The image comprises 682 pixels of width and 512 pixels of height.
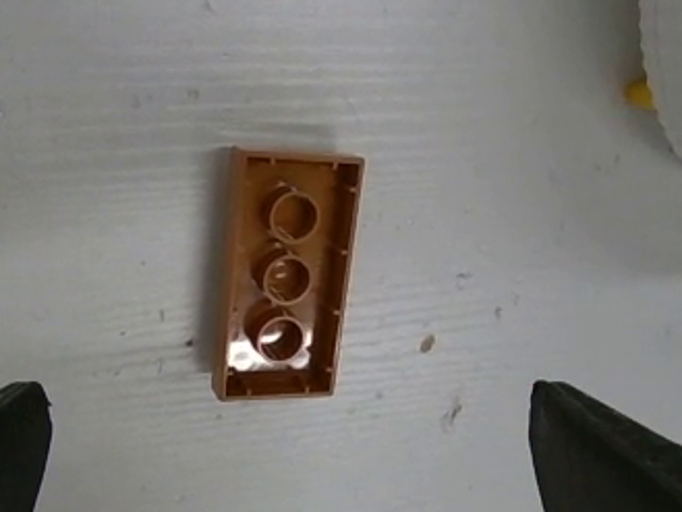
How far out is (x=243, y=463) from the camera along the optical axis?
0.225 meters

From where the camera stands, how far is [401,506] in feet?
0.825

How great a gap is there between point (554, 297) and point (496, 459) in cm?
5.6

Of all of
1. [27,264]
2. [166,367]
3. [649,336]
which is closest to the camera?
[27,264]

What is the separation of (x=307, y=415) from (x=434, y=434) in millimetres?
44

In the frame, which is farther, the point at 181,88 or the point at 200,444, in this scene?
the point at 200,444

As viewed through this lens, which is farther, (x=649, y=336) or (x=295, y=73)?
(x=649, y=336)

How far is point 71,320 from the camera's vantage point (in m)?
0.196

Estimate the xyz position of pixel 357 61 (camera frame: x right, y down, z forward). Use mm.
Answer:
(4, -48, 207)

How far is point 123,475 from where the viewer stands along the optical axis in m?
0.212

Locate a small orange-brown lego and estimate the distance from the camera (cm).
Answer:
(287, 276), 20.7 cm

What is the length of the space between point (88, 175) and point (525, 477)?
0.565 feet

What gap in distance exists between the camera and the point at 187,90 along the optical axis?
19.3cm

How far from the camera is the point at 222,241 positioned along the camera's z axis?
0.205 m

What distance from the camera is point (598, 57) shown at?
9.24 inches

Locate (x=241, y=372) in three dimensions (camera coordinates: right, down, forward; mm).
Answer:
(-26, 30, 209)

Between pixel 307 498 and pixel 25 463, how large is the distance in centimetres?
11.6

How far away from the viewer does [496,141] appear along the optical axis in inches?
9.03
